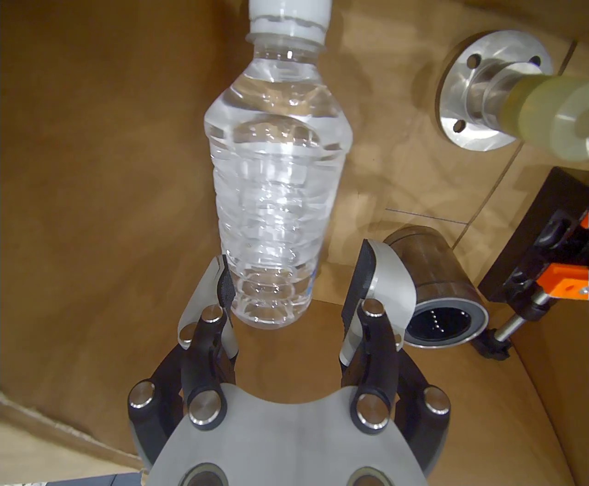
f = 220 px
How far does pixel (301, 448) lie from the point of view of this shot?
roughly 2 inches
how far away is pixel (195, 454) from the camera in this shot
roughly 2 inches
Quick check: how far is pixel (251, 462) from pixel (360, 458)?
roughly 1 inch
